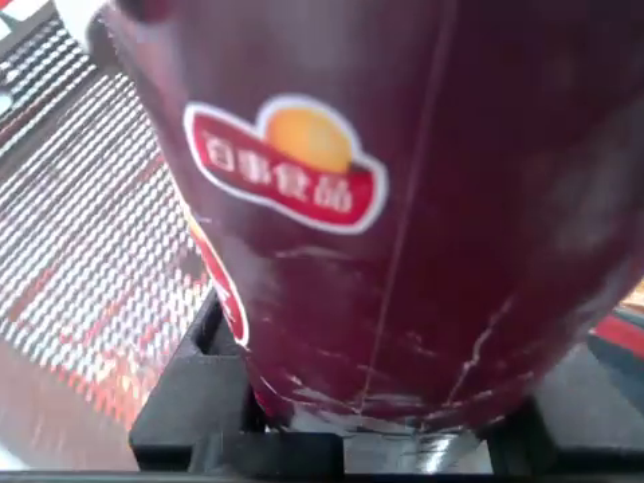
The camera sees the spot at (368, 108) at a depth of 3.2 centimeters.
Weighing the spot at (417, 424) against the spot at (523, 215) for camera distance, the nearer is the spot at (523, 215).
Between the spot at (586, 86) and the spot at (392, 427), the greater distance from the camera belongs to the spot at (392, 427).
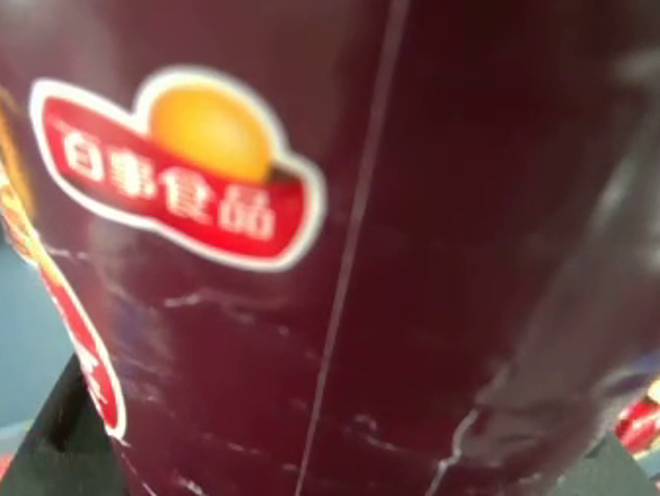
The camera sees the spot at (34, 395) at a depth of 25.2 centimeters.
